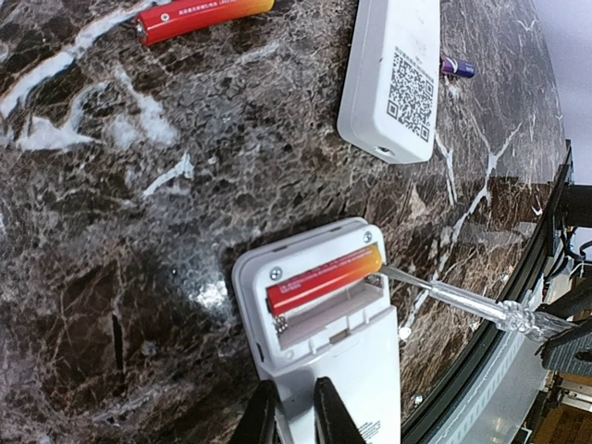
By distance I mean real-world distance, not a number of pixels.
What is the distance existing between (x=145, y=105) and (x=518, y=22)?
412 mm

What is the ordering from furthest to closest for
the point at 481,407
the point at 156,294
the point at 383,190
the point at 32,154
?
1. the point at 481,407
2. the point at 383,190
3. the point at 156,294
4. the point at 32,154

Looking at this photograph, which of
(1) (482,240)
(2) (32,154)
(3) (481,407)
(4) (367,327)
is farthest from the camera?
(3) (481,407)

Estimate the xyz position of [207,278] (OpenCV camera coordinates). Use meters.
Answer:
(-0.023, 0.016, 0.090)

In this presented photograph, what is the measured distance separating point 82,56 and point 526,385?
0.621 metres

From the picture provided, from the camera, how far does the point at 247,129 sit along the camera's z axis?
92mm

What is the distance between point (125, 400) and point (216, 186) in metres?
0.071

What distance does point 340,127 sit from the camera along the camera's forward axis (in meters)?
0.105

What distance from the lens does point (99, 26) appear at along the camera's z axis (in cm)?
6.5

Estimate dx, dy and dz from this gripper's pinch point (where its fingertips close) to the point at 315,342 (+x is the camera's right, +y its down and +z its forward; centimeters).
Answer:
(0.6, -1.6, 0.3)

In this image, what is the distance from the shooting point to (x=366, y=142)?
105mm

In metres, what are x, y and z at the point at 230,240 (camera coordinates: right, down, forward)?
(-0.017, 0.005, 0.093)

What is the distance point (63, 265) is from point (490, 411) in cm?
39.0

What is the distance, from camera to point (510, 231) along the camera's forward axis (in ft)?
0.724

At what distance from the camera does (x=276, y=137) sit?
98 millimetres

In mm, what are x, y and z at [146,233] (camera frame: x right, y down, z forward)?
(-38, 3, 79)

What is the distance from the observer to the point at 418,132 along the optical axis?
0.104 meters

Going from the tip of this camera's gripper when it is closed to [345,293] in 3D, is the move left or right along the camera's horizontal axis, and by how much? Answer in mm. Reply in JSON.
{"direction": "right", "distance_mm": 18}

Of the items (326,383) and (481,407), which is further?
(481,407)

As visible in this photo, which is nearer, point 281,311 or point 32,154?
point 32,154

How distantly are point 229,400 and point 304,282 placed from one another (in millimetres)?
51

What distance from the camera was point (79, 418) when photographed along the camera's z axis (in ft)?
0.225

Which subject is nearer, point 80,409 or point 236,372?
point 80,409

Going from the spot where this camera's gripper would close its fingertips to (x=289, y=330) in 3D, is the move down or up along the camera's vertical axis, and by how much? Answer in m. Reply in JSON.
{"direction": "up", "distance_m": 0.020}

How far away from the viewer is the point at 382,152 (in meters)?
0.111

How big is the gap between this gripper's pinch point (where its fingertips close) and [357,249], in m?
0.051

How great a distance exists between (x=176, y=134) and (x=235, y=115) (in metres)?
0.019
